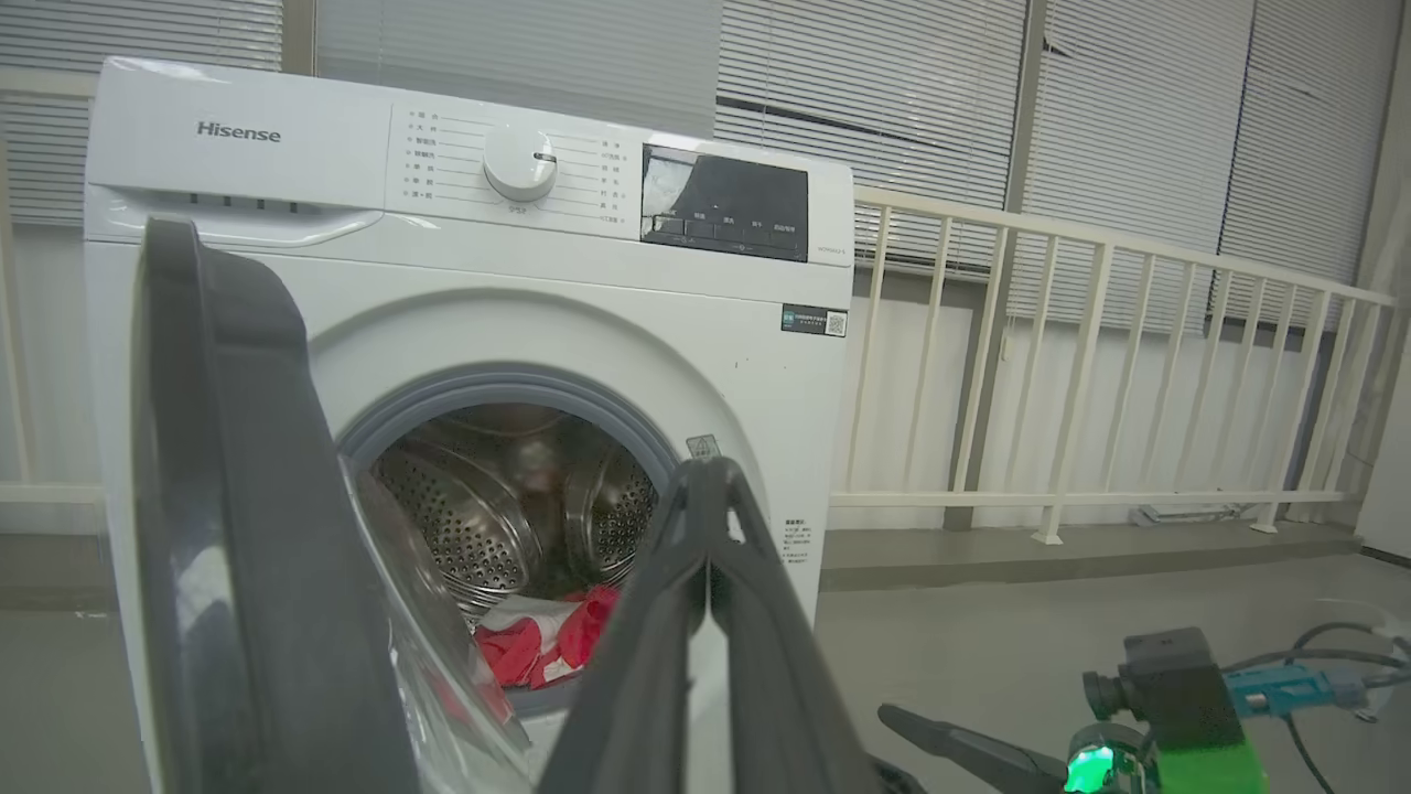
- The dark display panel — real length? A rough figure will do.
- 6 inches
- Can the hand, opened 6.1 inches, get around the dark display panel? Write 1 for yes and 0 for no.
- 1
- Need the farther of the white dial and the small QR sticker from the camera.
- the small QR sticker
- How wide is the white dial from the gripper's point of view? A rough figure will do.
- 2 inches
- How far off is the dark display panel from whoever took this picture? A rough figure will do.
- 18 inches
